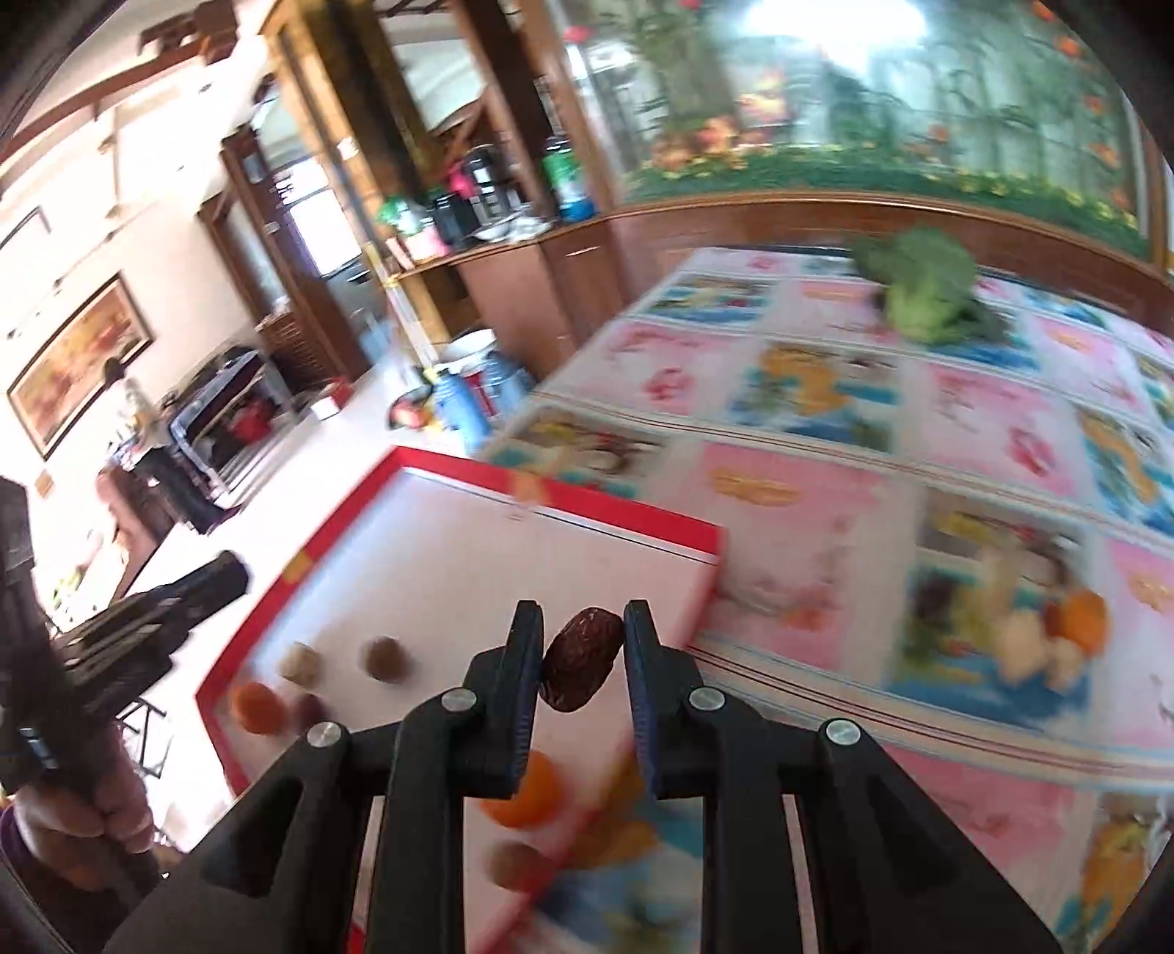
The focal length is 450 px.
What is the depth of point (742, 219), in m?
0.993
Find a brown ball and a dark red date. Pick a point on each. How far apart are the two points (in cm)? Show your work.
Brown ball: at (384, 659), depth ≈ 20.2 cm
Dark red date: at (580, 659), depth ≈ 11.0 cm
Offset across the image ≈ 10.7 cm
Depth offset = 20.2 - 11.0 = 9.2 cm
Distance = √(offset across the image² + depth offset²) = √(10.7² + 9.2²) = 14.1 cm
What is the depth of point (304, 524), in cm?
188.0
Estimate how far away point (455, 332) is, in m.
1.950
